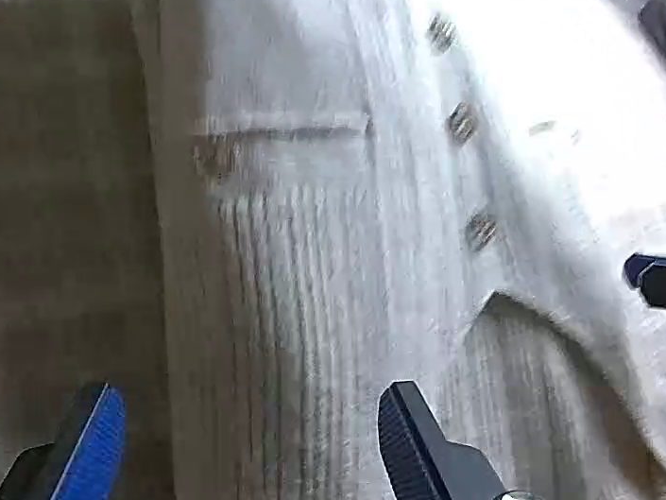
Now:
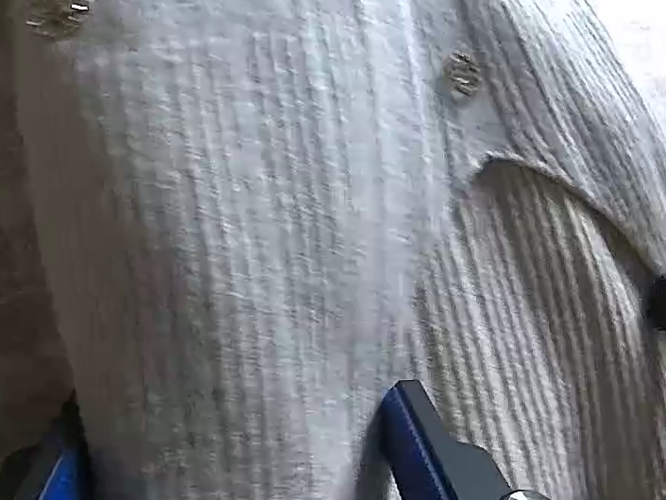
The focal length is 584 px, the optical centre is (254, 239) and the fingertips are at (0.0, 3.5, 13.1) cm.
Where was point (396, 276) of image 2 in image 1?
[425, 376]
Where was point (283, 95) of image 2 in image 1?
[362, 239]
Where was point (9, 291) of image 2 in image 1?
[126, 362]
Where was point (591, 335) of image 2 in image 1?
[546, 429]
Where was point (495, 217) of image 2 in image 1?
[491, 336]
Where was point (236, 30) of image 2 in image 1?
[335, 186]
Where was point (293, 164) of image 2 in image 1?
[365, 291]
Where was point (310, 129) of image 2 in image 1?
[377, 265]
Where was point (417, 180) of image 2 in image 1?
[443, 306]
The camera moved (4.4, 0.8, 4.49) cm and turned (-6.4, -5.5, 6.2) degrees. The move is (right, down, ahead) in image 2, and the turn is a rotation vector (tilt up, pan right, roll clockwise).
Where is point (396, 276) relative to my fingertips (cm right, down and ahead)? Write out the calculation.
In image 1: (425, 376)
Lens distortion: too large to triangulate
Depth by eye: about 12.7 cm
Right of the camera = (x - centre x) * depth / focal length = (396 - 254) * 12.7 / 584 = 3.1 cm
Down from the camera = (y - centre y) * depth / focal length = (276 - 239) * 12.7 / 584 = 0.8 cm
From the fingertips = (right, down, depth) - fingertips = (3.1, 0.8, 12.7) - (0.0, 3.5, 13.1) = (3.1, -2.7, -0.4) cm
Is that point where the fingertips would close? no
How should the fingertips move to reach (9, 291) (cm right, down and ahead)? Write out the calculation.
In image 1: (126, 362)
Lens distortion: large, but it has little effect on this depth
Without the rotation = (126, 362) rotated by (6.4, 5.5, -6.2) degrees = (195, 304)
Shift in x = 195 - 9 = 186 px
Pixels from centre = 195 - 254 = -59 px
Depth = (focal length * move right - pixels from centre * move ahead) / shift = (584 * 4.4 - (-59) * 4.49) / 186 = (2569.6 - (-264.91)) / 186 = 2834.51 / 186 = 15.2 cm
Right of the camera: about -6.9 cm
Down from the camera: about 1.5 cm
From the fingertips = (right, down, depth) - fingertips = (-6.9, 1.5, 15.2) - (0.0, 3.5, 13.1) = (-6.9, -2.0, 2.1) cm
Is that point where the fingertips would close? no
